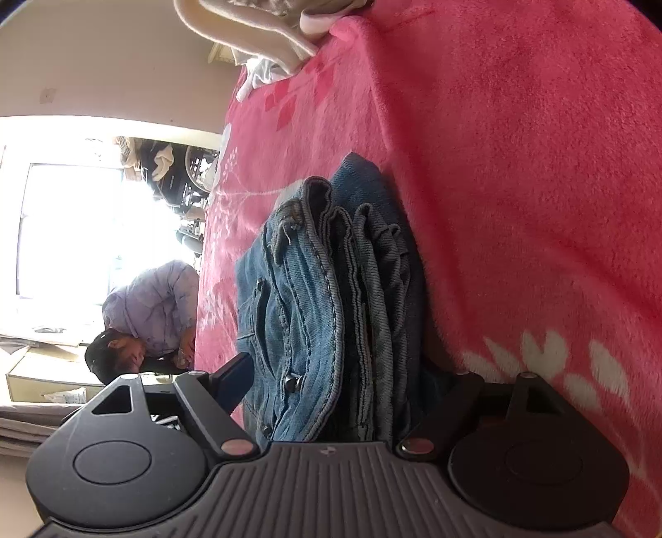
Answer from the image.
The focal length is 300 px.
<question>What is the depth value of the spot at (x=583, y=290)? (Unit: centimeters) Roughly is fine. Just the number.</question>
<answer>7</answer>
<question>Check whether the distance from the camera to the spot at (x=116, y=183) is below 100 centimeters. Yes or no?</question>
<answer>no</answer>
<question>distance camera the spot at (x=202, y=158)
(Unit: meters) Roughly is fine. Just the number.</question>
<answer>1.67</answer>
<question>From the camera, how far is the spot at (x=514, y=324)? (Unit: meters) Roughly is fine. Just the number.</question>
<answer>0.09</answer>
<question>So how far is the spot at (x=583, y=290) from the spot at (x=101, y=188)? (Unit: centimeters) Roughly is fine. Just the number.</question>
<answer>328</answer>
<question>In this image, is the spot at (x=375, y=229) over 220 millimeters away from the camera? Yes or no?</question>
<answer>no</answer>
